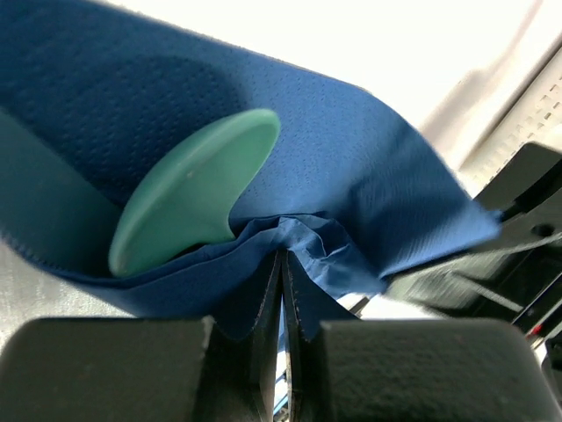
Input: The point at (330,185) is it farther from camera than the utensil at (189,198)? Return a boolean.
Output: true
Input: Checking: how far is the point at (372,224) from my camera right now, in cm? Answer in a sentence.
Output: Looking through the camera, the point at (372,224) is about 16.6 centimeters away.
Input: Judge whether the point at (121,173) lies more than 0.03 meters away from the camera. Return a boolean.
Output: true
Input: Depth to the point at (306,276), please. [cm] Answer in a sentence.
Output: From the lens, the point at (306,276) is about 10.8 centimeters away.
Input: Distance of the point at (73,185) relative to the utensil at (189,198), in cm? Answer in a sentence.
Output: Going straight from the utensil at (189,198) to the point at (73,185) covers 2.7 centimeters.
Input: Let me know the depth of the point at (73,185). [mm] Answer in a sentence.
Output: The point at (73,185) has a depth from the camera of 74 millimeters.
